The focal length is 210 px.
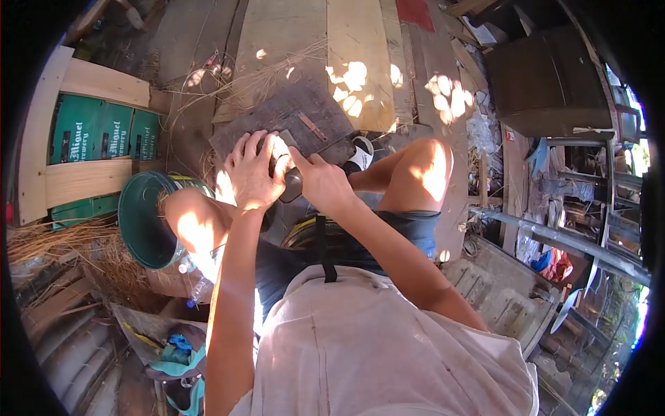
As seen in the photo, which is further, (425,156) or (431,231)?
(431,231)

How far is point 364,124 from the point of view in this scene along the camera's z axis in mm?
778

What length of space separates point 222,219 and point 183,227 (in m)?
0.084

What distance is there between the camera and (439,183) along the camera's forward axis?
37.9cm

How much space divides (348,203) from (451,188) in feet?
2.602

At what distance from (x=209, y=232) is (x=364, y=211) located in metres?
0.284

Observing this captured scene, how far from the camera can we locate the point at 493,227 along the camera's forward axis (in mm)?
1179

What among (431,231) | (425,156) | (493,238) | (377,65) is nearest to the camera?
(425,156)

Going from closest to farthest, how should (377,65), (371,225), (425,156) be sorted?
(371,225)
(425,156)
(377,65)

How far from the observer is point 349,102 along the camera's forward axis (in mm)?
748

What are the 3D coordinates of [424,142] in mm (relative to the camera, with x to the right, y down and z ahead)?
(193, -166, 395)

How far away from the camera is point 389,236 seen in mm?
331

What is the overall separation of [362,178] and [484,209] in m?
0.952

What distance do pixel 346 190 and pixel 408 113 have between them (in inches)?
27.01

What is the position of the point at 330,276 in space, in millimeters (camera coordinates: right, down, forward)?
(-4, 103, 389)

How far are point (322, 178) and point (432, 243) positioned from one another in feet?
0.938

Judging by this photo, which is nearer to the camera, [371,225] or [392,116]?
[371,225]

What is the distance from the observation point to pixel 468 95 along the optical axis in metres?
0.989

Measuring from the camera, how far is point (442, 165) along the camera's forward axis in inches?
14.57

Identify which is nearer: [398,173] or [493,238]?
[398,173]

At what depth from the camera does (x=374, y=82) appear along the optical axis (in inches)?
29.51

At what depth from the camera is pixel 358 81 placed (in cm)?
73.7

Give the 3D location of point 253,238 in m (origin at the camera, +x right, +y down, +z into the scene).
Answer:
(-0.132, 0.029, 0.337)
